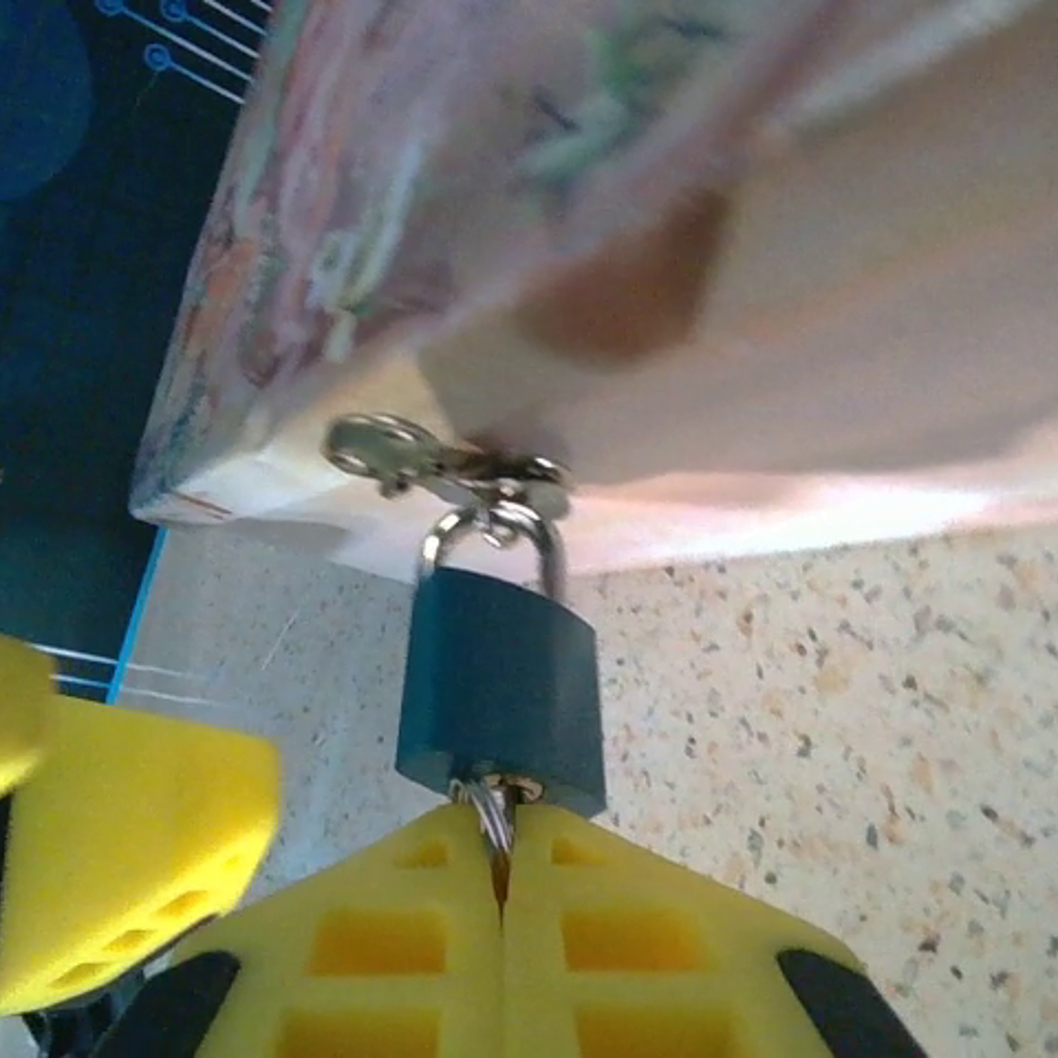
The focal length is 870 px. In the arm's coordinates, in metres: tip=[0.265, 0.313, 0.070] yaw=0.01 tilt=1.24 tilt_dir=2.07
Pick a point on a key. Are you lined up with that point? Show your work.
Key: at (490, 812)
Going straight down, the gripper lands at: (851, 900)
Offset right in the picture ≈ 0.004 m
Offset up in the picture ≈ 0.004 m
Picture right, in the arm's axes = (cos(yaw), sin(yaw)) = (cos(0.01), sin(0.01)) = (1.000, 0.010)
Picture up, in the arm's axes = (-sin(yaw), cos(yaw)) = (-0.010, 1.000)
Move = offset right × picture right + offset up × picture up = 0.004 × (1.000, 0.010) + 0.004 × (-0.010, 1.000) = (0.004, 0.004) m
Goal = tip + move = (0.265, 0.313) + (0.004, 0.004) = (0.269, 0.317) m
Length of the move = √(0.004² + 0.004²) = 0.006 m
Lined up (within 0.02 m)? 0.006 < 0.02, so yes
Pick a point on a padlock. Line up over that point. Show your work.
Padlock: at (497, 695)
Going straight down, the gripper lands at: (851, 900)
Offset right in the picture ≈ 0.006 m, ignoring height (the point only appears left of the landing spot because of the viewpoint)
Offset up in the picture ≈ 0.016 m
Picture right, in the arm's axes = (cos(yaw), sin(yaw)) = (cos(0.01), sin(0.01)) = (1.000, 0.010)
Picture up, in the arm's axes = (-sin(yaw), cos(yaw)) = (-0.010, 1.000)
Move = offset right × picture right + offset up × picture up = 0.006 × (1.000, 0.010) + 0.016 × (-0.010, 1.000) = (0.006, 0.016) m
Goal = tip + move = (0.265, 0.313) + (0.006, 0.016) = (0.271, 0.329) m
Length of the move = √(0.006² + 0.016²) = 0.017 m
Lined up to begin with (within 0.02 m)? 0.017 < 0.02, so yes
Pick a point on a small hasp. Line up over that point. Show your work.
Small hasp: at (444, 463)
Going straight down, the gripper lands at: (851, 900)
Offset right in the picture ≈ -0.009 m
Offset up in the picture ≈ 0.056 m
Picture right, in the arm's axes = (cos(yaw), sin(yaw)) = (cos(0.01), sin(0.01)) = (1.000, 0.010)
Picture up, in the arm's axes = (-sin(yaw), cos(yaw)) = (-0.010, 1.000)
Move = offset right × picture right + offset up × picture up = -0.009 × (1.000, 0.010) + 0.056 × (-0.010, 1.000) = (-0.010, 0.056) m
Goal = tip + move = (0.265, 0.313) + (-0.010, 0.056) = (0.255, 0.369) m
Length of the move = √((-0.010)² + 0.056²) = 0.057 m
Lined up to begin with (within 0.02 m)? 0.057 ≥ 0.02, so no
